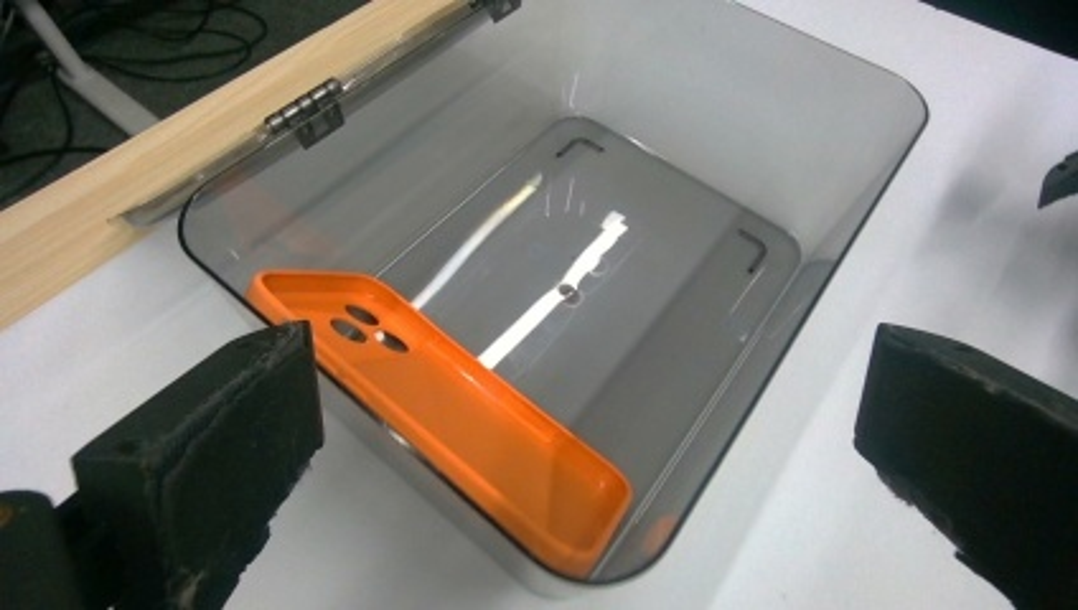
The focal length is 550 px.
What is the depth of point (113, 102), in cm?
126.0
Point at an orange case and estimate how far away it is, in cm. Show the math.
Pixel: (545, 486)
Edge pixels: (287, 272), (609, 540)
Size in the image = sqrt((609 - 287)^2 + (540 - 272)^2) = 419 px
Physical size ≈ 16.4 cm
Distance = focal length * physical size / size in the image = 550 * 16.4 / 419 = 21.5 cm
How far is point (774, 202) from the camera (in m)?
0.299
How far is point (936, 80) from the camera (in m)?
0.376
